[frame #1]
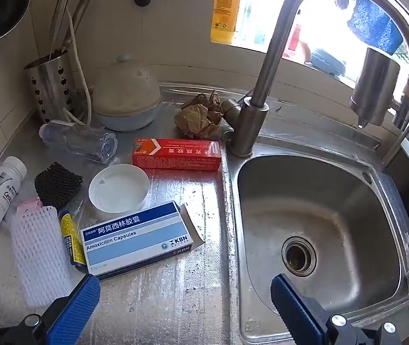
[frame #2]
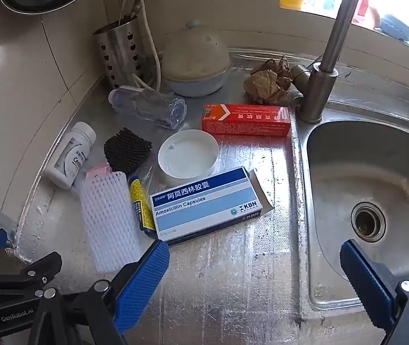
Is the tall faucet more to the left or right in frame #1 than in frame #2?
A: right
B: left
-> B
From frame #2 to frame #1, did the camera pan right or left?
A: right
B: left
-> A
